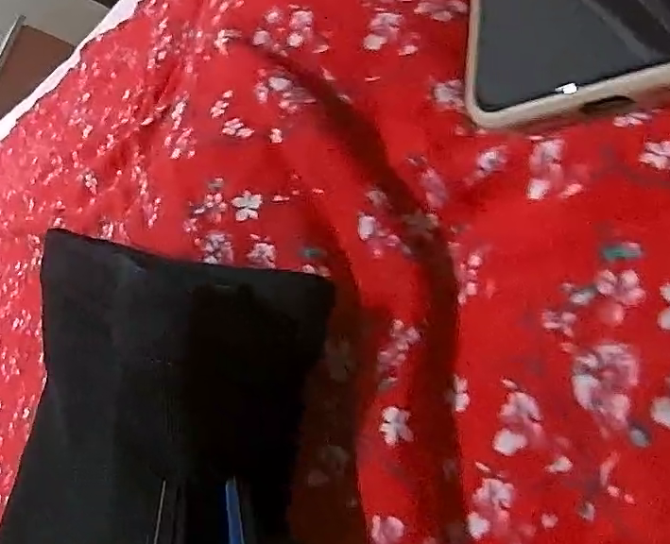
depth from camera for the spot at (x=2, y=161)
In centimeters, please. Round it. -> 68 cm
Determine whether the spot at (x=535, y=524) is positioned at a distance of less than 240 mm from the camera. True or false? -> true
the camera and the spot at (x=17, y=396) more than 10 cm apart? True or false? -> true
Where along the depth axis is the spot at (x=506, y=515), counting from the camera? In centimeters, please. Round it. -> 10 cm
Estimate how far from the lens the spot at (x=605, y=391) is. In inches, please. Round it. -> 4 in
